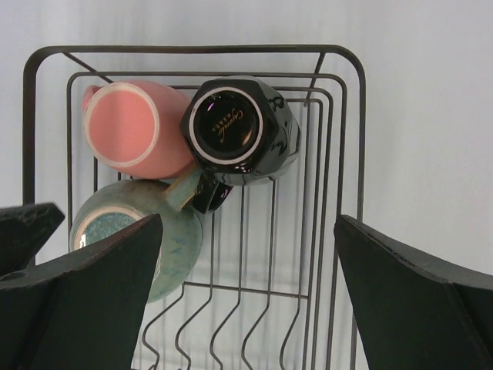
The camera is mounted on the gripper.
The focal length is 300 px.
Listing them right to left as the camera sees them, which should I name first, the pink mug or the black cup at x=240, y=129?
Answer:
The black cup
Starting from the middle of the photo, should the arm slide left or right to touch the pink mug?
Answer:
Left
